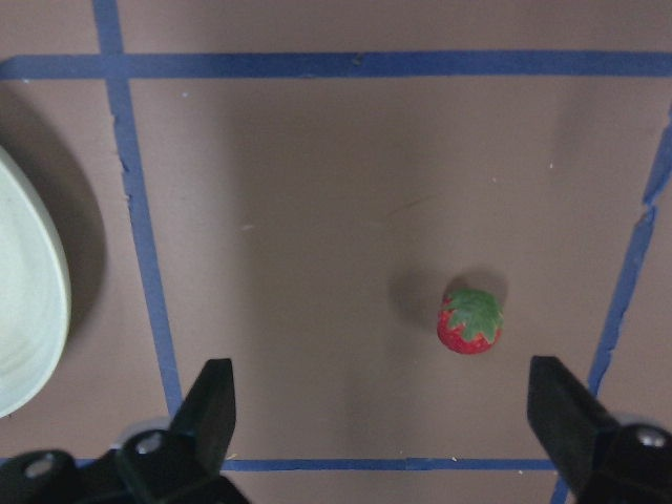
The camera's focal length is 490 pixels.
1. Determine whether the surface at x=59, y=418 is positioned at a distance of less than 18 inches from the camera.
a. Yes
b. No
a.
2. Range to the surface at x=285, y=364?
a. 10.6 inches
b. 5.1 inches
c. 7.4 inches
a.
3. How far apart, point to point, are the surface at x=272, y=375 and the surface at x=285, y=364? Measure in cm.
1.1 centimeters.
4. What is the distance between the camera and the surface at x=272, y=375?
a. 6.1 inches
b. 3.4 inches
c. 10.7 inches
c.
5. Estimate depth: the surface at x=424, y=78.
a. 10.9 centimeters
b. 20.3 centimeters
b.
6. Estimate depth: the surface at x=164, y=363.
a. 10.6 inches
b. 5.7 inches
a.
